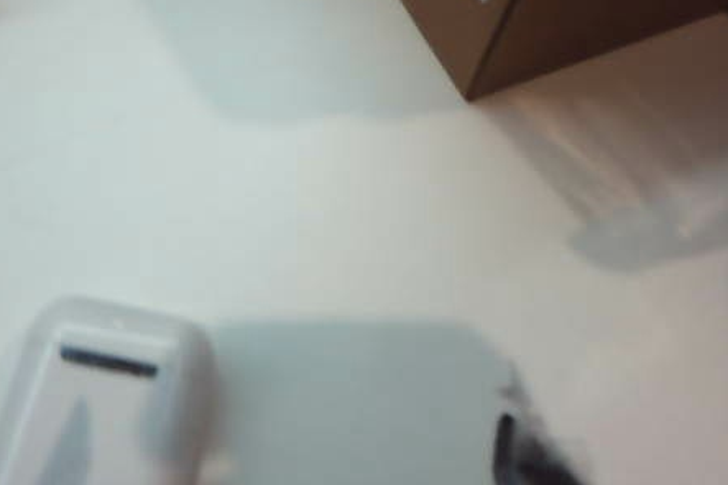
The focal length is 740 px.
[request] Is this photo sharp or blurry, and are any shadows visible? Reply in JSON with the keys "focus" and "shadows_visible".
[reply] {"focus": "blurry", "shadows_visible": true}
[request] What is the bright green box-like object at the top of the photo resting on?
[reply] The box-like object at the top is brown, not bright green, and it seems to rest on a pale surface.
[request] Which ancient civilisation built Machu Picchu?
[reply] The Inca
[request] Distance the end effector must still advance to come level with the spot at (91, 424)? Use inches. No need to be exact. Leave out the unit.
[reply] 2
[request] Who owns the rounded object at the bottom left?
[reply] The photo can't show who owns the rounded object, so I can't tell.
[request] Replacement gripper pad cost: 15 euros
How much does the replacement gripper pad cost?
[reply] The replacement gripper pad costs 15 euros.
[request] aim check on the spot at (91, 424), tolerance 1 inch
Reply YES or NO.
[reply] NO
